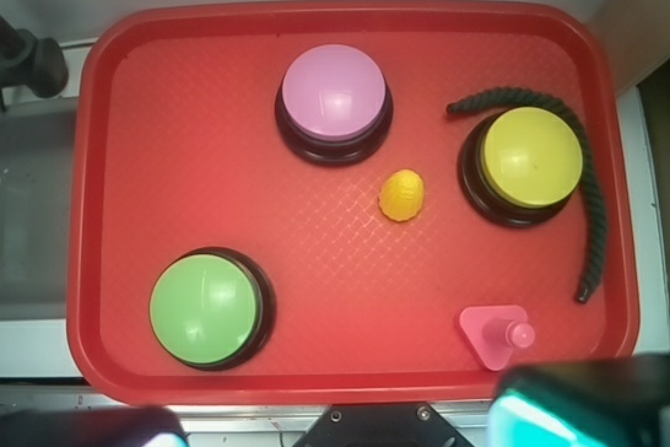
How far is the red tray from me, looking through this camera? Reply in plain English. Approximately 0.293 meters.
How wide is the green button at (203, 302) where the fingers would close on it? Reply in plain English. Maybe 0.068 meters.
Any idea how wide the yellow button at (530, 152) is? Reply in plain English. I'd say 0.070 meters.
